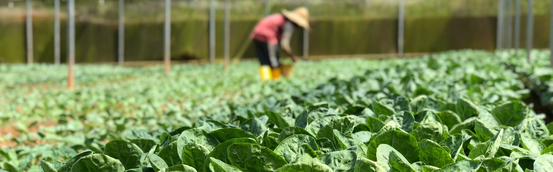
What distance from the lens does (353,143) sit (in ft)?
4.87

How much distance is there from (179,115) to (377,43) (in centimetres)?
1307

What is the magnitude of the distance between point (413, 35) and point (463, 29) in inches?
67.9

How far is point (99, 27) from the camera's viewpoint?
1581 cm

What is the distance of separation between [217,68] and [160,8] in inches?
163

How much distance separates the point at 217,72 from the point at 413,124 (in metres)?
9.44

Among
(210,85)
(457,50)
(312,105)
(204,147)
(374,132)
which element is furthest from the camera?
(457,50)

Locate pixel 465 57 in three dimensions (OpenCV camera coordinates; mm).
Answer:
(3373, -509, 8922)

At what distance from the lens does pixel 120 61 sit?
15.8 metres

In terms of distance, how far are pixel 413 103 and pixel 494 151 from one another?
908mm

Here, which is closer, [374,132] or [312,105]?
[374,132]

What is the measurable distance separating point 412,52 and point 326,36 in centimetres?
299

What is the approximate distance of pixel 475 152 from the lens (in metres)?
1.51

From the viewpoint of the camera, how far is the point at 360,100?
2.87 m

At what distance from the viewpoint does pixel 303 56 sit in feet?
54.1

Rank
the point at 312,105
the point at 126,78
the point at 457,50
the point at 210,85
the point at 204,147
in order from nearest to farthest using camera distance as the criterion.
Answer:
the point at 204,147 < the point at 312,105 < the point at 210,85 < the point at 126,78 < the point at 457,50

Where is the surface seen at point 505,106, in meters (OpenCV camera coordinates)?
(1.00, 0.09, 2.19)

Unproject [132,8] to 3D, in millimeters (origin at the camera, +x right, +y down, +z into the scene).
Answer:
(-4545, -2424, 15766)

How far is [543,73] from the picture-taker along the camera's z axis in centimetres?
490

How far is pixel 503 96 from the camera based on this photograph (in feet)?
11.7

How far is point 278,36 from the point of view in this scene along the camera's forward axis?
909 cm

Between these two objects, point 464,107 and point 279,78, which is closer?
point 464,107

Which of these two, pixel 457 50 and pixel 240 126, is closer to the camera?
pixel 240 126
